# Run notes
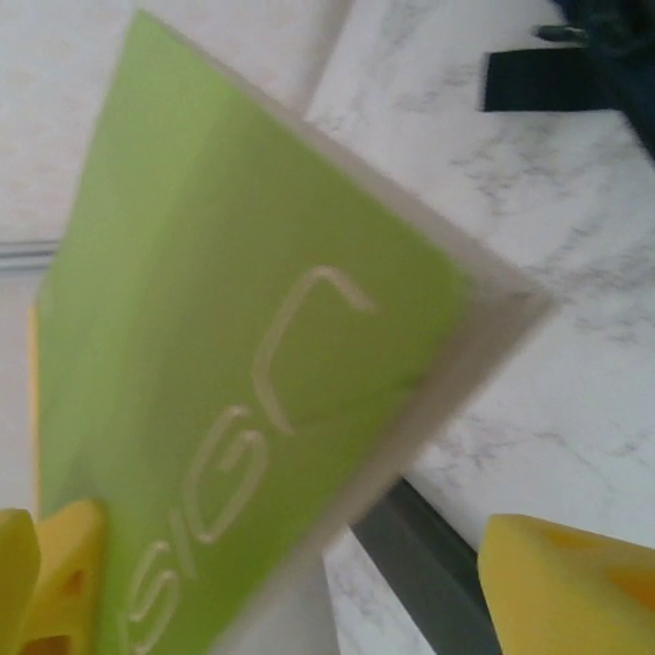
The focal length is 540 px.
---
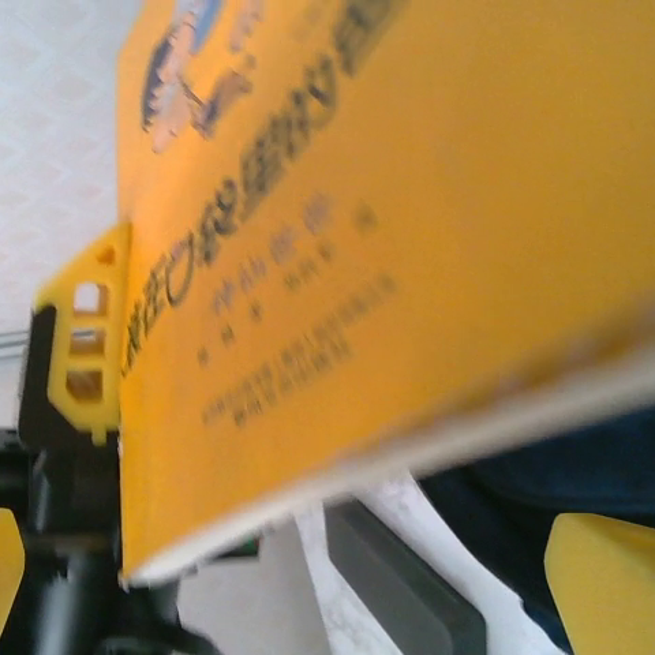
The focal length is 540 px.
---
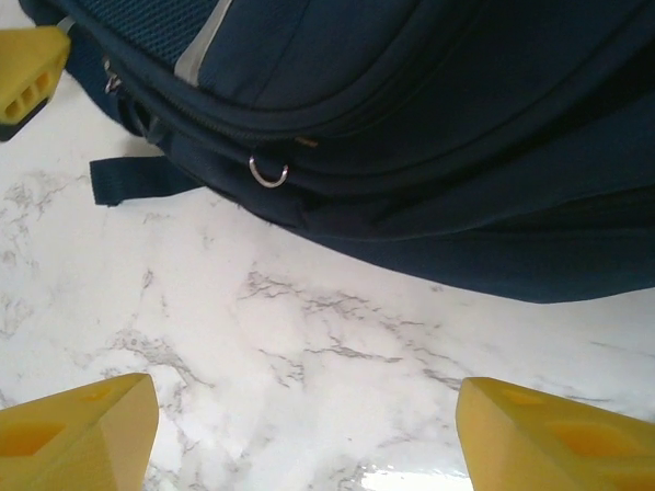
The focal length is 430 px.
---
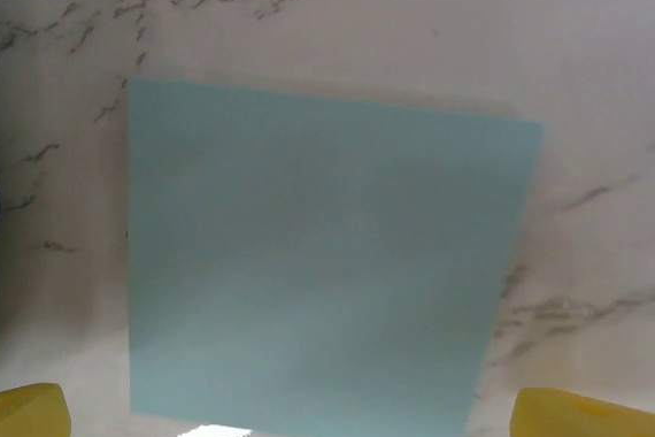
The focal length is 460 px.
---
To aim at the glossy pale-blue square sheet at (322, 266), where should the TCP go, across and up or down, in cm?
0.7 centimetres right and 2.4 centimetres up

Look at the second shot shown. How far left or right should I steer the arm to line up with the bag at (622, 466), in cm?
11.2 centimetres right

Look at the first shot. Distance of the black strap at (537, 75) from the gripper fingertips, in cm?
Roughly 22.6 centimetres

